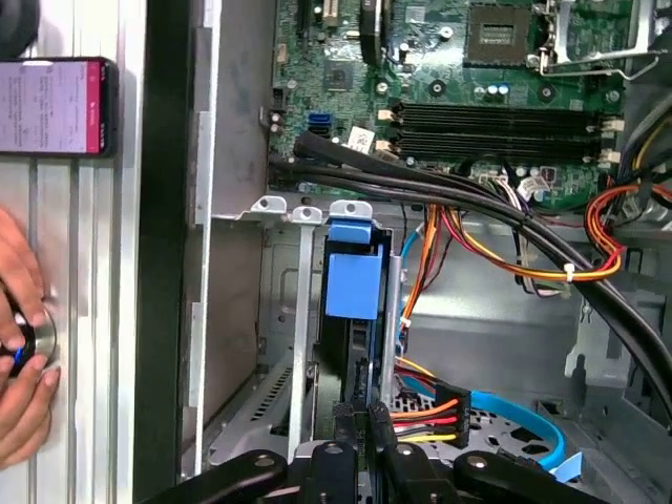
[request] What's the depth to pixel (80, 20)?
[reply] 34 cm.
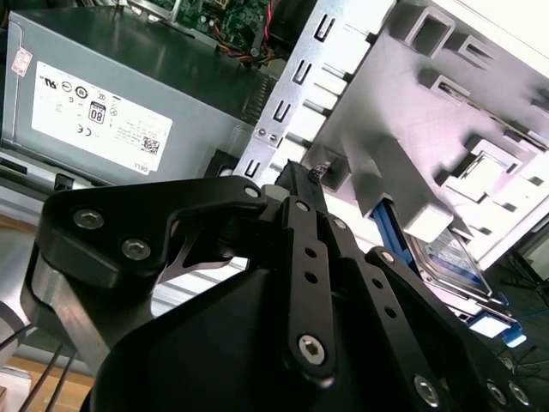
[request] What's the depth to pixel (39, 135)?
[reply] 20 cm.
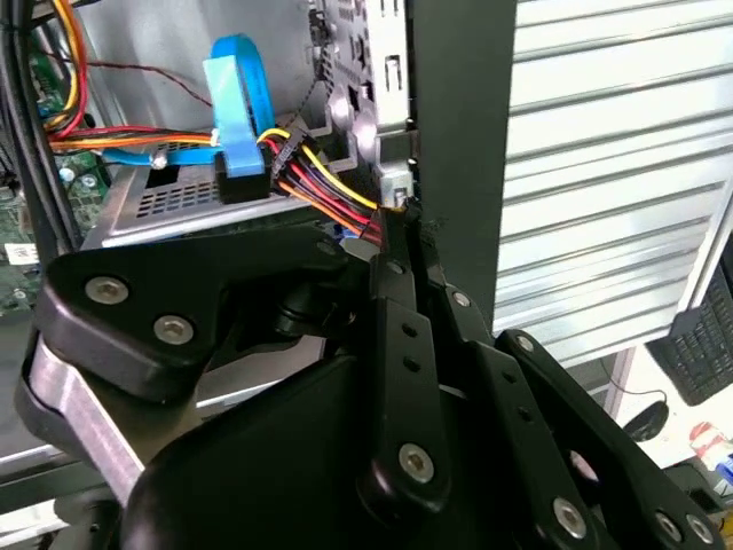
[request] What's the depth to pixel (409, 322)?
[reply] 10 cm.
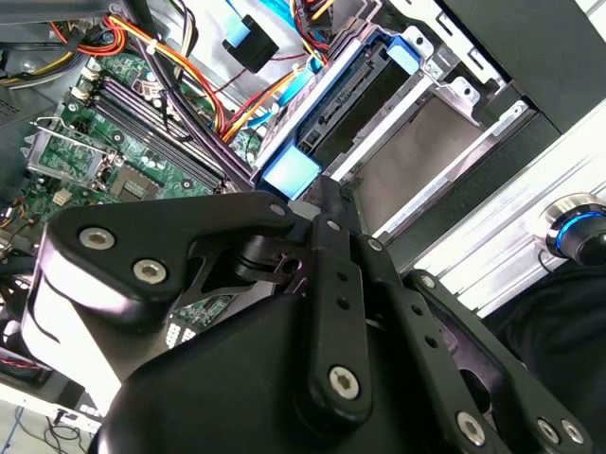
[request] What's the depth to pixel (277, 141)?
[reply] 21 cm.
